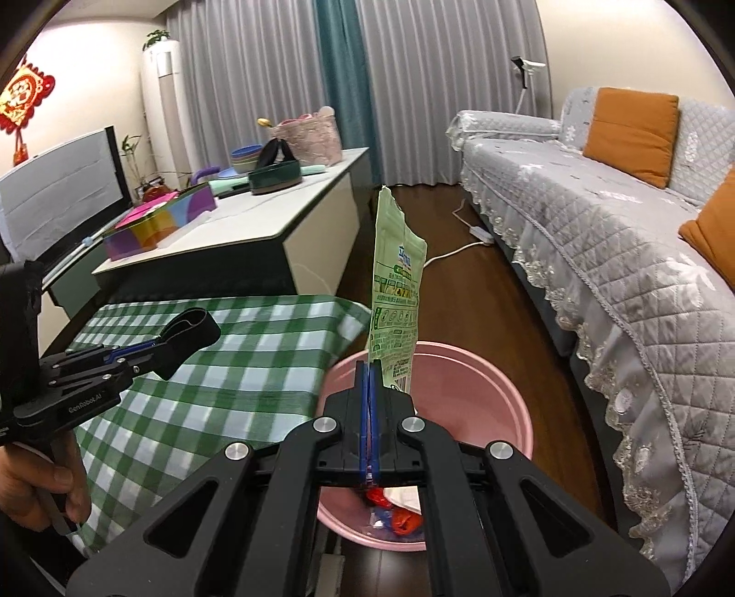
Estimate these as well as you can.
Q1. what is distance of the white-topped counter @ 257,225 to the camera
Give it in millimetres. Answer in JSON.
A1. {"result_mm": 418}

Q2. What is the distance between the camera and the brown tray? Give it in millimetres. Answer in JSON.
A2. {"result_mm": null}

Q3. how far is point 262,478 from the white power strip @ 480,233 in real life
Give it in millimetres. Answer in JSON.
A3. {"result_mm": 1273}

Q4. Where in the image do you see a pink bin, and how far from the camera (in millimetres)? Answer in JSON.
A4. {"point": [505, 391], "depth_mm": 281}

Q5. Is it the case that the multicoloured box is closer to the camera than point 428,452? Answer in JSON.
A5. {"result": false}

